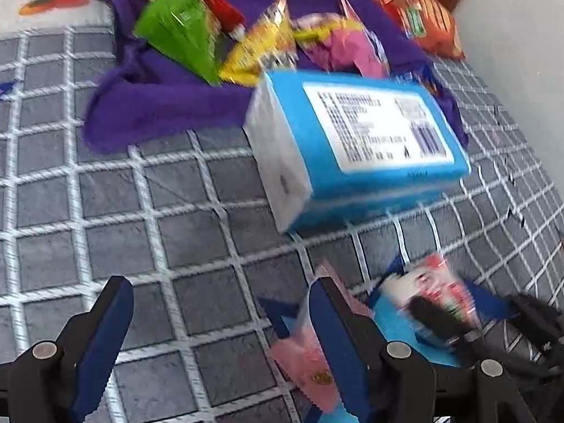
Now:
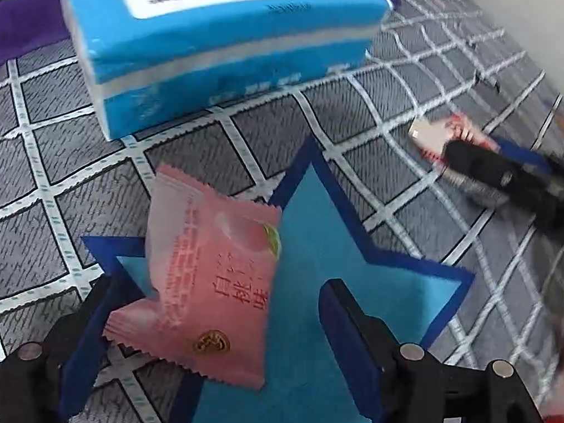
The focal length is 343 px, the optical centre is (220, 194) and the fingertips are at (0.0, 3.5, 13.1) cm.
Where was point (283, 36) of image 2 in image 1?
[404, 188]
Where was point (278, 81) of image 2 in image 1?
[386, 209]
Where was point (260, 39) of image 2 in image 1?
[393, 189]
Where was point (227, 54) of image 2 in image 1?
[372, 195]
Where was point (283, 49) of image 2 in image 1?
[401, 194]
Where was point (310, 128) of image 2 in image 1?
[399, 248]
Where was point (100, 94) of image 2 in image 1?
[297, 208]
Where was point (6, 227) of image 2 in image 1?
[201, 280]
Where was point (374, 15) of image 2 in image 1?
[457, 176]
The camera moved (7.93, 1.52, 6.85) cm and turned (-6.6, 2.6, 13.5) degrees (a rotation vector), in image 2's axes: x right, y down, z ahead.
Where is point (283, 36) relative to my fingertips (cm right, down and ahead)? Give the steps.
Match in image 1: (404, 188)
Lens distortion: too large to triangulate
Depth ≈ 13.8 cm
Right of the camera ≈ 2.8 cm
Down from the camera ≈ -7.0 cm
Offset = (right, down, depth) − fingertips = (2.8, -7.0, 13.8) − (0.0, 3.5, 13.1) = (2.8, -10.5, 0.7) cm
Between the fingers? no
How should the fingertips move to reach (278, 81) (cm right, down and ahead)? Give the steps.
Match in image 1: (386, 209)
Lens distortion: too large to triangulate
Depth ≈ 16.6 cm
Right of the camera ≈ 3.0 cm
Down from the camera ≈ -5.8 cm
Offset = (right, down, depth) − fingertips = (3.0, -5.8, 16.6) − (0.0, 3.5, 13.1) = (3.0, -9.3, 3.5) cm
Between the fingers? no
